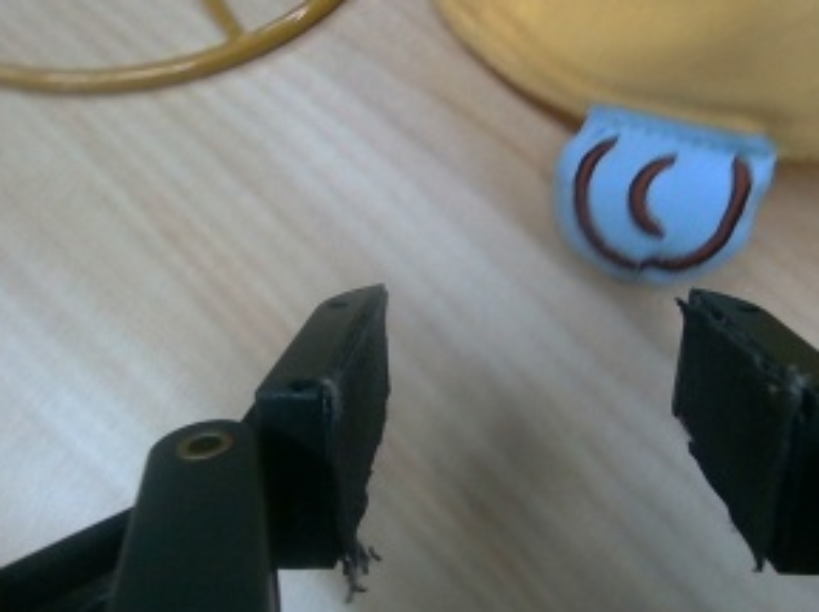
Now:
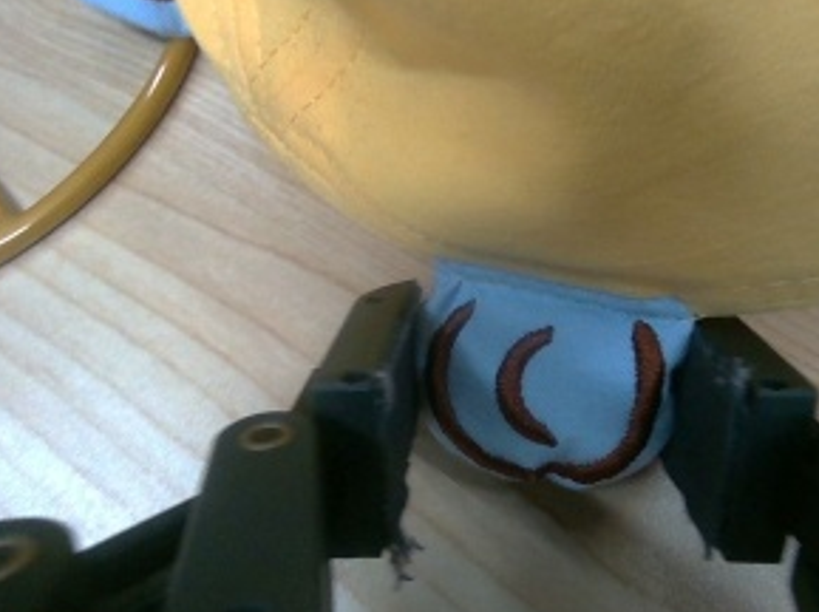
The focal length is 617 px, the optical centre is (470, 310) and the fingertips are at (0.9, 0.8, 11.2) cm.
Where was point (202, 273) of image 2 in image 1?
[381, 100]
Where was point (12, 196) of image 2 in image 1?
[240, 21]
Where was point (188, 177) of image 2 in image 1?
[371, 30]
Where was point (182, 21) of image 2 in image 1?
out of view
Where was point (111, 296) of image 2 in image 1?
[315, 107]
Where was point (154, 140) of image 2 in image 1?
out of view
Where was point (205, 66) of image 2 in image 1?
out of view
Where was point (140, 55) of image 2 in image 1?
out of view
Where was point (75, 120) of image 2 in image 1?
out of view
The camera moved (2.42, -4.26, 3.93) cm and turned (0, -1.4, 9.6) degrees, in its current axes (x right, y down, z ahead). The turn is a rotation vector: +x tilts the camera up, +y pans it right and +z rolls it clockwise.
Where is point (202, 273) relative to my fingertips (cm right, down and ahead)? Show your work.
Same point in image 1: (381, 100)
Lens distortion: small
Without the rotation = (381, 100) rotated by (0, 1.4, -9.6) degrees = (363, 117)
Parallax in x = 363 - 202 = 161 px
Pixels from centre = 363 - 470 = -107 px
Depth = (focal length * move right - pixels from centre * move ahead) / parallax = (617 * 2.42 - (-107) * 3.93) / 161 = (1493.14 - (-420.51)) / 161 = 1913.65 / 161 = 11.9 cm
Right of the camera = (x - centre x) * depth / focal length = (202 - 470) * 11.9 / 617 = -5.2 cm
Down from the camera = (y - centre y) * depth / focal length = (273 - 310) * 11.9 / 617 = -0.7 cm
Offset = (right, down, depth) - fingertips = (-5.2, -0.7, 11.9) - (0.9, 0.8, 11.2) = (-6.1, -1.5, 0.7) cm
Between the fingers? no
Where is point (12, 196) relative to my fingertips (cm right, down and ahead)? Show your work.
Same point in image 1: (240, 21)
Lens distortion: small
Without the rotation = (240, 21) rotated by (0, 1.4, -9.6) degrees = (213, 65)
Parallax in x = 213 - 12 = 201 px
Pixels from centre = 213 - 470 = -257 px
Depth = (focal length * move right - pixels from centre * move ahead) / parallax = (617 * 2.42 - (-257) * 3.93) / 201 = (1493.14 - (-1010.01)) / 201 = 2503.15 / 201 = 12.5 cm
Right of the camera = (x - centre x) * depth / focal length = (12 - 470) * 12.5 / 617 = -9.3 cm
Down from the camera = (y - centre y) * depth / focal length = (196 - 310) * 12.5 / 617 = -2.3 cm
Offset = (right, down, depth) - fingertips = (-9.3, -2.3, 12.5) - (0.9, 0.8, 11.2) = (-10.2, -3.1, 1.3) cm
Between the fingers? no
